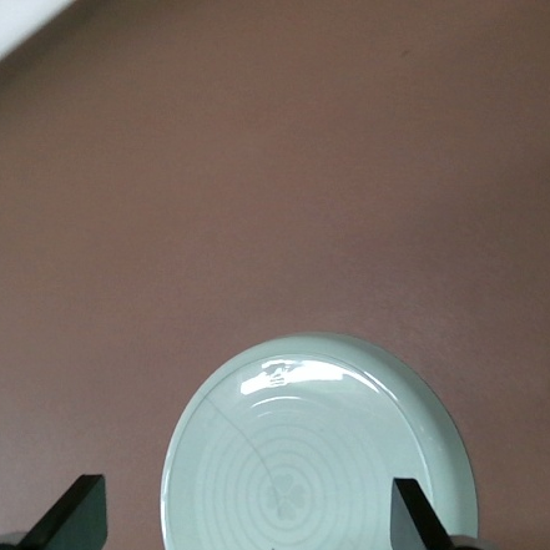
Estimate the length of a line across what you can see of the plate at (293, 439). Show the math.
Real size: about 16.7 cm
Edges: (165, 465), (469, 465)
Size in pixels = 469 - 165 = 304 px
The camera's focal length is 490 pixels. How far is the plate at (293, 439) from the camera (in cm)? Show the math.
Distance from the camera = focal length * real size / size in pixels = 490 * 16.7 / 304 = 26.9 cm
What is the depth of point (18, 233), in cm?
45.4
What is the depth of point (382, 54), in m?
0.310
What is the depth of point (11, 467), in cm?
37.7
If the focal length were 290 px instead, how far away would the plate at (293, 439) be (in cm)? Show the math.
Distance from the camera = focal length * real size / size in pixels = 290 * 16.7 / 304 = 15.9 cm
